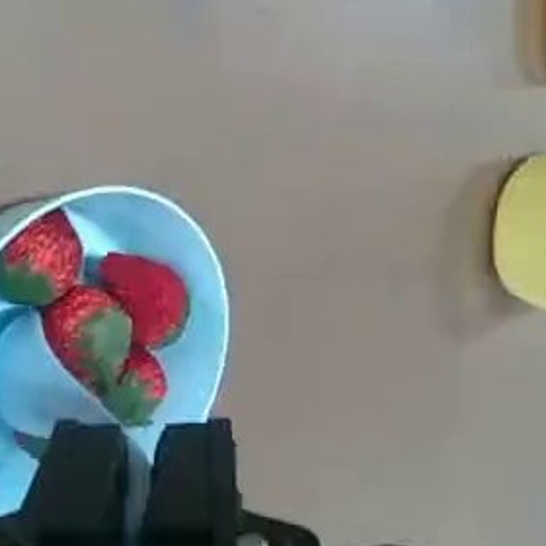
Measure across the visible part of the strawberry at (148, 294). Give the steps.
Actual span ≈ 3.6 cm
Opposite edges: (127, 256), (174, 340)
Apparent span = √((174 − 127)² + (340 − 256)²) = 96 px
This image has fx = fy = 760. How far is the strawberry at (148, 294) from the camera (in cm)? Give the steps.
Distance = focal length × actual span ÷ apparent span = 760 × 3.6 ÷ 96 = 28.5 cm
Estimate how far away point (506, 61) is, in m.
0.479
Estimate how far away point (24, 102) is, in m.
0.272
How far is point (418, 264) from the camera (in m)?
0.448
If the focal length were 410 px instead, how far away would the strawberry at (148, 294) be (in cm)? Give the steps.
Distance = focal length × actual span ÷ apparent span = 410 × 3.6 ÷ 96 = 15.4 cm
